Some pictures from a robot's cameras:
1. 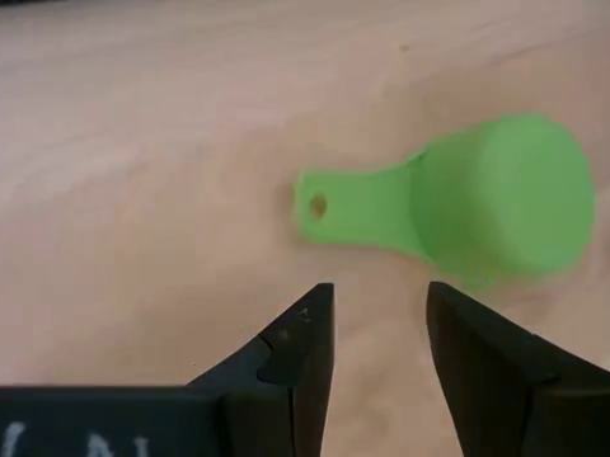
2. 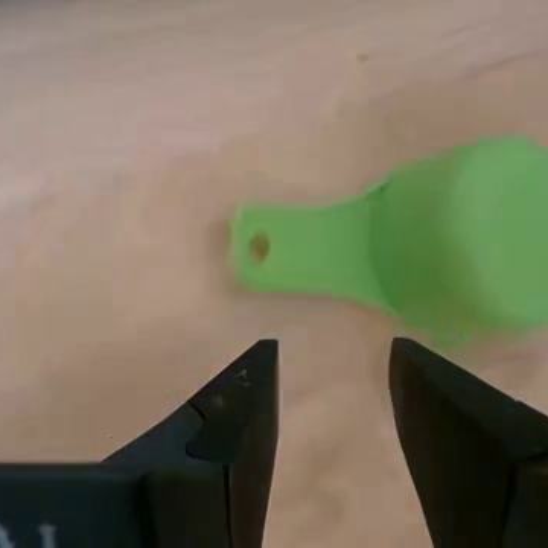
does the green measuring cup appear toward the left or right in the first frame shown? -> right
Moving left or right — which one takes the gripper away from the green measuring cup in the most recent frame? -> left
